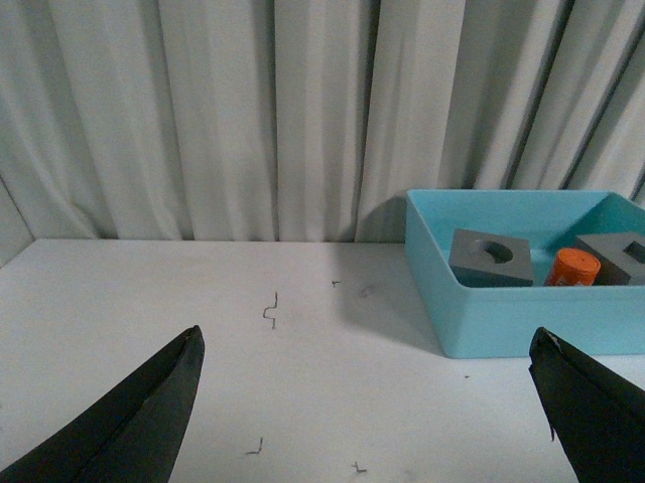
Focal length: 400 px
Question: Point 246,265 — depth?
Answer: Around 58.4 cm.

Question: Out of point 545,110 and point 81,400, which is closer in?
Answer: Point 81,400 is closer to the camera.

Question: Tell me the distance between the camera and point 515,76.
Answer: It's roughly 49.8 cm from the lens.

Question: distance from camera to point 424,33?
Answer: Close to 45.9 cm.

Question: Tell me the distance between point 87,323 and point 81,400.
Answer: Somewhere around 11.8 cm.

Question: How far is point 545,110 from point 515,76?
Answer: About 7.0 cm apart.

